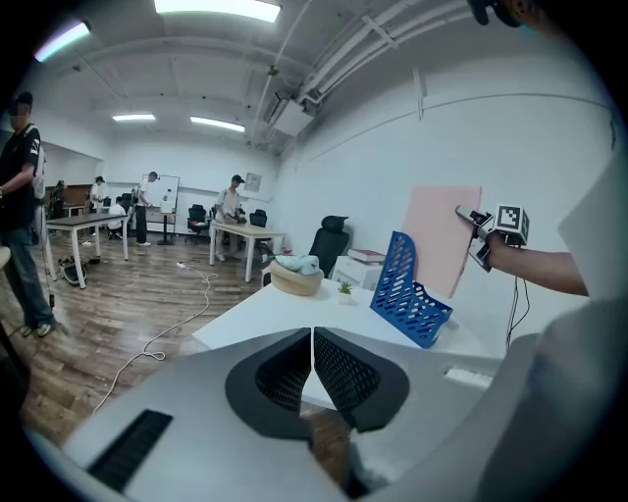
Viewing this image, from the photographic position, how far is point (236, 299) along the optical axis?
1.663 m

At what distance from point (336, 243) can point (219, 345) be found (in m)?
1.204

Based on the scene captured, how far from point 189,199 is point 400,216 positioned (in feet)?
17.521

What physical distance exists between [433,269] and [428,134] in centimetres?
111.1

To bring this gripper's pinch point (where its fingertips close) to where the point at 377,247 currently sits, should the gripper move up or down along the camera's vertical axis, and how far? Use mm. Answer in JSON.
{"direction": "up", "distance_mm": 76}

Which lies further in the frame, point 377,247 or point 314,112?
point 314,112

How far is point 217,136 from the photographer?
3390mm

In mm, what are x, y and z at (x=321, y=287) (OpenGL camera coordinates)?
(32, -174, -674)

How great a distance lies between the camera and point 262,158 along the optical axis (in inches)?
167.27

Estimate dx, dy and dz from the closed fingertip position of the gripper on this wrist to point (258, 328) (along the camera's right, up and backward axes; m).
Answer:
(-0.150, -0.148, -0.230)

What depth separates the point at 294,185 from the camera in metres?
2.981

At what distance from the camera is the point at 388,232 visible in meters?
1.104

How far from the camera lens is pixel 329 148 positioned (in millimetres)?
1941

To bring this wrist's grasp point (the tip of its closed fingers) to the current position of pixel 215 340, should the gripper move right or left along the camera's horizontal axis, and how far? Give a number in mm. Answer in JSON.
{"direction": "left", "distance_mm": 226}

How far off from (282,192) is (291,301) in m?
3.730

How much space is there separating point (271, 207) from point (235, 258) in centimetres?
222.9

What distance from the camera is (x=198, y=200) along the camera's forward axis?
148.60 inches

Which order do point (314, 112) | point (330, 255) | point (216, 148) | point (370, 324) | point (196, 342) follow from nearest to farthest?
point (196, 342)
point (370, 324)
point (330, 255)
point (314, 112)
point (216, 148)

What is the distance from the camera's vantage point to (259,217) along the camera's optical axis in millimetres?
3871

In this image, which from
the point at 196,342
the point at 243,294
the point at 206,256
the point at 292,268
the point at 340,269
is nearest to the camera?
the point at 196,342

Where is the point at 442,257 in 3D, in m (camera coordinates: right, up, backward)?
(0.376, -0.021, -0.358)

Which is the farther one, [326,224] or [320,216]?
[320,216]

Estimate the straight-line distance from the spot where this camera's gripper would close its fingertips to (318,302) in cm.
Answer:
45.1

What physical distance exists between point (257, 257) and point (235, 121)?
11.706 feet

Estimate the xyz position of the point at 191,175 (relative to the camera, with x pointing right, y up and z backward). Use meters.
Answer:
(-3.684, 2.243, -3.427)

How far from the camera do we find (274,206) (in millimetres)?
4301

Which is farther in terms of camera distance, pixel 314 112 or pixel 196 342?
pixel 314 112
